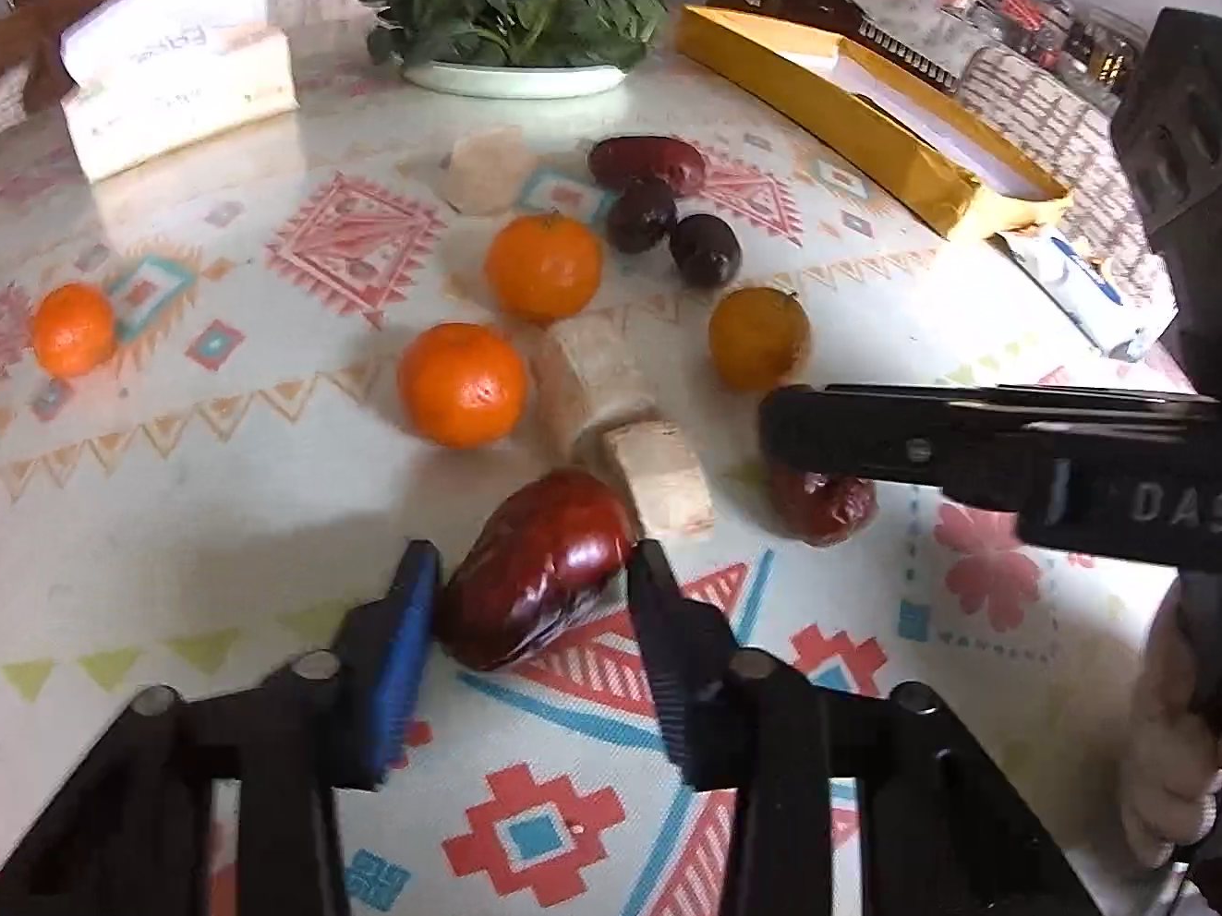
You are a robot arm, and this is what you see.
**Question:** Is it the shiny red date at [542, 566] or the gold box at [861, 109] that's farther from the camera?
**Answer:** gold box

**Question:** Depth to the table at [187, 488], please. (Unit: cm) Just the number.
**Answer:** 13.7

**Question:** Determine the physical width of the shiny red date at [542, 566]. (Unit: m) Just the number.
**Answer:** 0.025

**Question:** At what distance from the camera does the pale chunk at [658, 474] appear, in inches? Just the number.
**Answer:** 4.7

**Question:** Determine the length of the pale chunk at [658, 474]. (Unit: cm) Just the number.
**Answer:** 3.0

